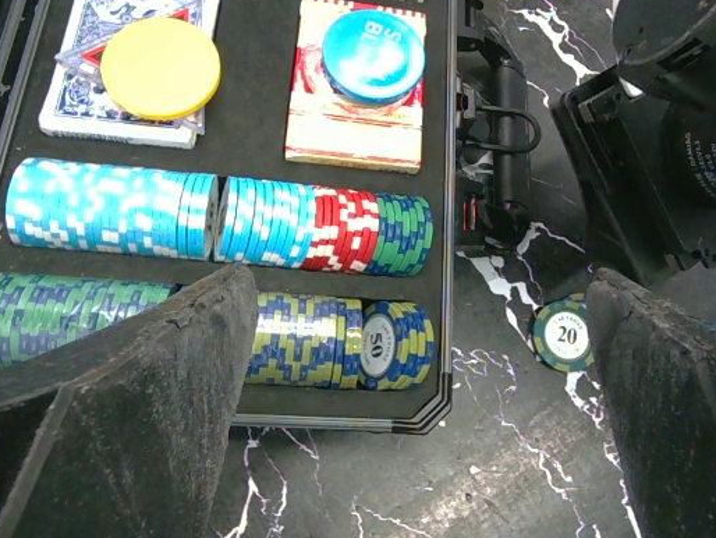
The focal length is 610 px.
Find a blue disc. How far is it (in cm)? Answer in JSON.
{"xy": [372, 49], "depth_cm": 29.0}
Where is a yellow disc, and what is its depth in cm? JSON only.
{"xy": [159, 64], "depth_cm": 26.7}
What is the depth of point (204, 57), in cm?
27.2
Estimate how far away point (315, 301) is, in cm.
26.1
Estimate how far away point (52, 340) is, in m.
0.230
